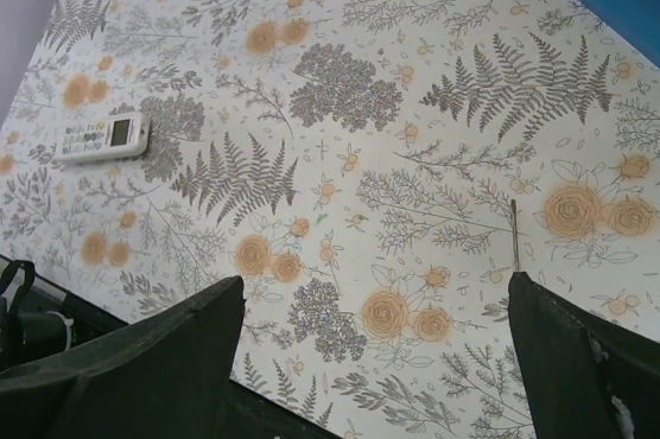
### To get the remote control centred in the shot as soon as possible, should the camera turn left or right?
left

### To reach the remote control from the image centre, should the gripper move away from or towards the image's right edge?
away from

